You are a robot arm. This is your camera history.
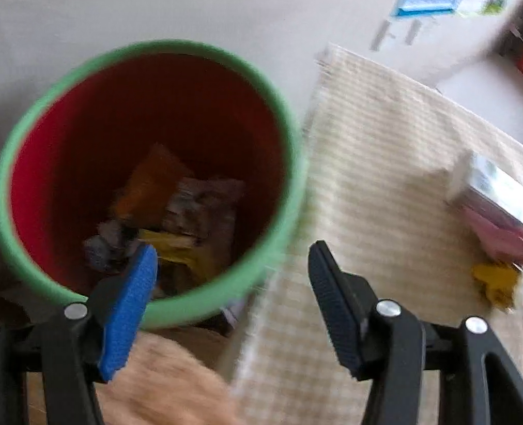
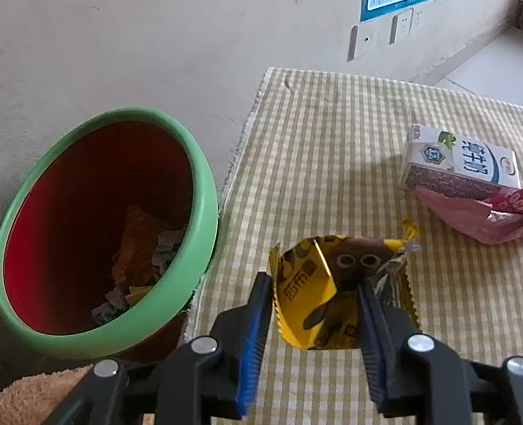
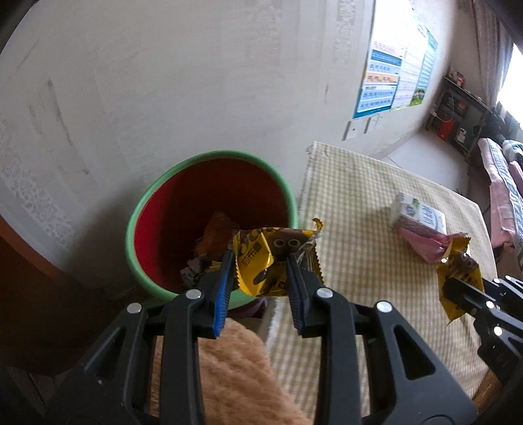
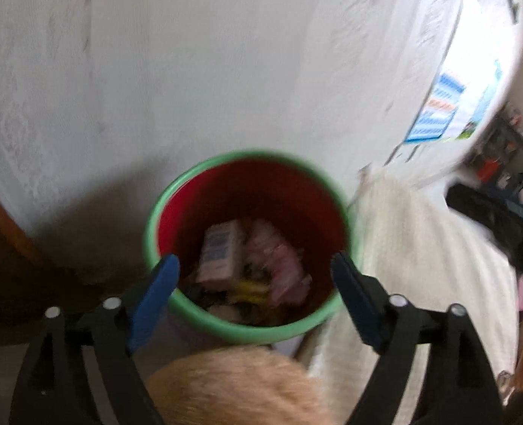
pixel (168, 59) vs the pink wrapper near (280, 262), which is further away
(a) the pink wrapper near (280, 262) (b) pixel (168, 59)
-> a
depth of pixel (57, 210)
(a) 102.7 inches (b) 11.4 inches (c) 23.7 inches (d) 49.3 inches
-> b
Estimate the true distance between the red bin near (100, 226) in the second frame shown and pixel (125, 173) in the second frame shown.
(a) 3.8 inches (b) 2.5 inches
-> a
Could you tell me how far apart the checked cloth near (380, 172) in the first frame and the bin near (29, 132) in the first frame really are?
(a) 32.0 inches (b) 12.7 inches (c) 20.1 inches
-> b
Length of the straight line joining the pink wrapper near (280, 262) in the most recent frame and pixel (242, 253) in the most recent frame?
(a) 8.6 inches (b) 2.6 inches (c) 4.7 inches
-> b
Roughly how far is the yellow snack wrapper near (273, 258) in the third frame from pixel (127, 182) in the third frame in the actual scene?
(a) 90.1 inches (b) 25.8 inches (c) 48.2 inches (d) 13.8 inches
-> d
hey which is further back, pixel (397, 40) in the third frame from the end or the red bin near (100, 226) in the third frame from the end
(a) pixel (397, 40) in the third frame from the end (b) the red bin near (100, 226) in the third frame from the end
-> a
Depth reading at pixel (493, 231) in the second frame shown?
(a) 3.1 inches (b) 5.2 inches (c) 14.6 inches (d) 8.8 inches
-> d
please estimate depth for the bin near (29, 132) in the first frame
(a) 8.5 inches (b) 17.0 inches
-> a
